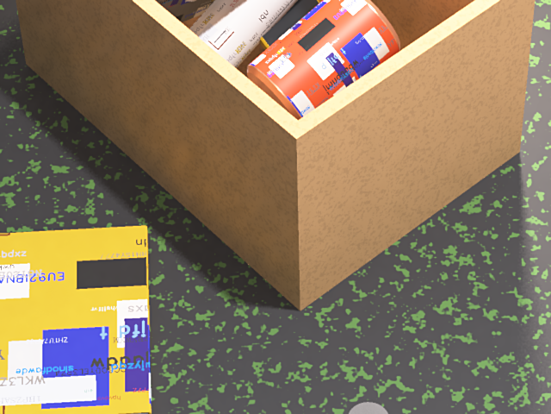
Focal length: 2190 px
Q1. How far does point (199,286) lie from the point of view of this shot? Round it. Say it as you would aloud.
A1. One hundred eighty-five centimetres

Q2. Depth to the can at pixel (324,54), please. Round it. Say it as you would aloud.
A2. One hundred seventy-six centimetres

Q3. Find the depth of point (359,107). Round it. Say it as you would aloud.
A3. One hundred seventy centimetres

Q4. depth from camera for point (125,124)
Round it. Say it as you would aloud.
A4. One hundred ninety-one centimetres

Q5. Based on this photo, what's the distance between the can at pixel (324,54) and point (359,107)? Round it. Say it as you would aloud.
A5. Eight centimetres

Q6. Find out if point (10,301) is farther than 100 centimetres from the camera
A6. Yes

